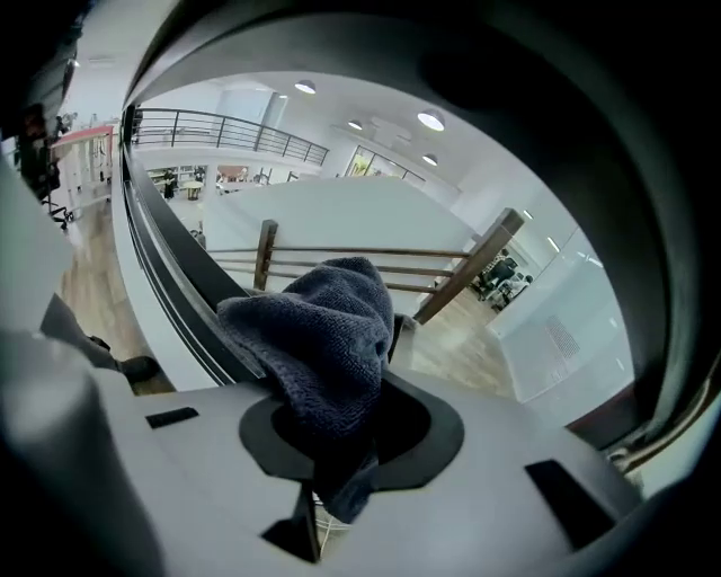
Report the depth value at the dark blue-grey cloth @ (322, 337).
85 millimetres.
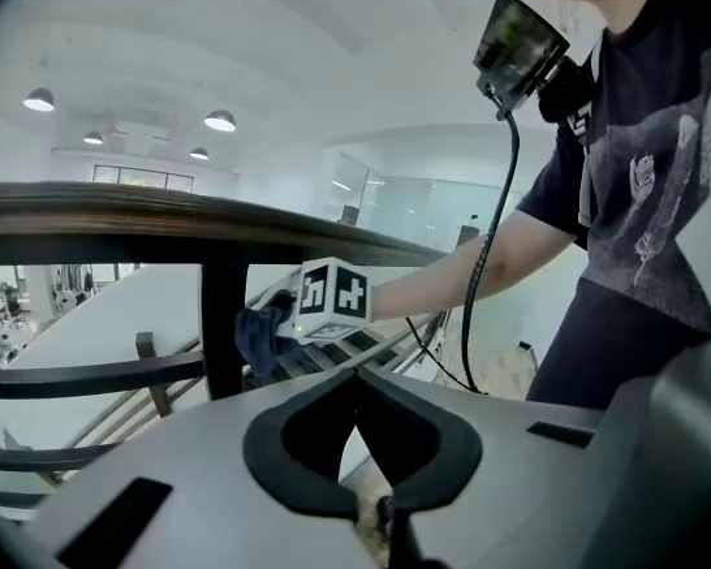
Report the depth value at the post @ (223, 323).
248 millimetres.
